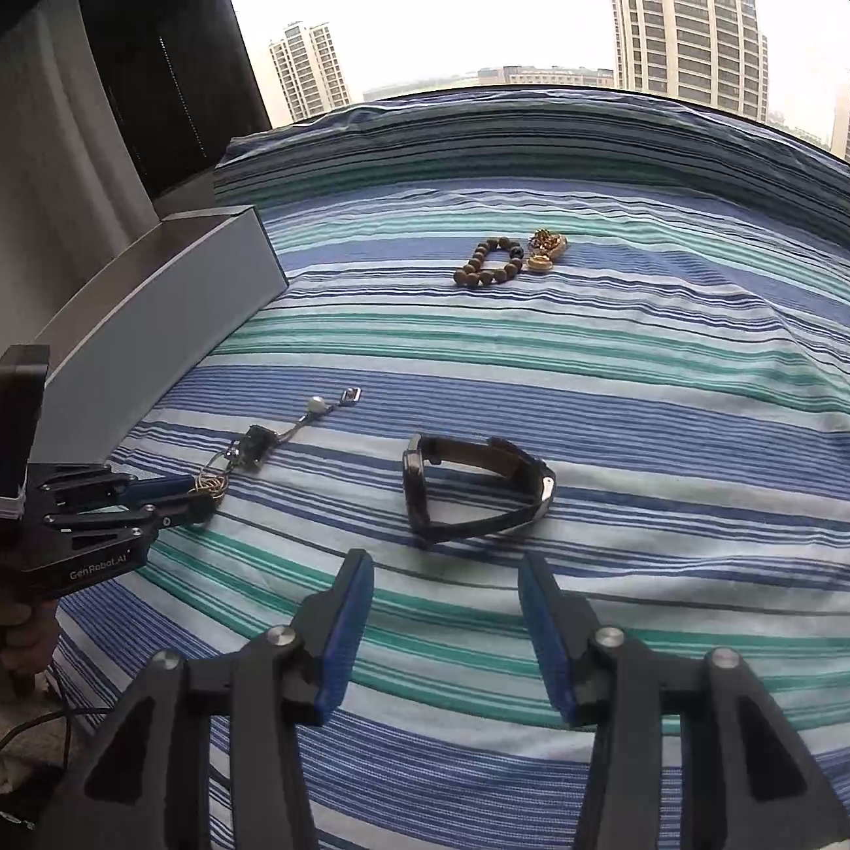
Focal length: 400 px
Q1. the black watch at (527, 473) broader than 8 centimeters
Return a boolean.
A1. false

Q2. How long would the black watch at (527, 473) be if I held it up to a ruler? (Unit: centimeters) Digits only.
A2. 7.0

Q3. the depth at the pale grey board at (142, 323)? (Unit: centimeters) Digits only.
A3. 26.0

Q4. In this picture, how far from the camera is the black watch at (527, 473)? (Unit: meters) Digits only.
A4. 0.191

